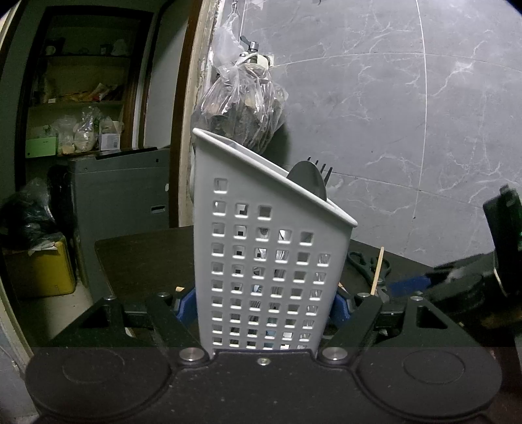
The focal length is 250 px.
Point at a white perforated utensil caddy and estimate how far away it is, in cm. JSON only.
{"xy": [270, 245], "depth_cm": 9.9}
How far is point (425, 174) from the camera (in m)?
0.394
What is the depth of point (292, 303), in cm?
10.8
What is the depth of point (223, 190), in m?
0.093
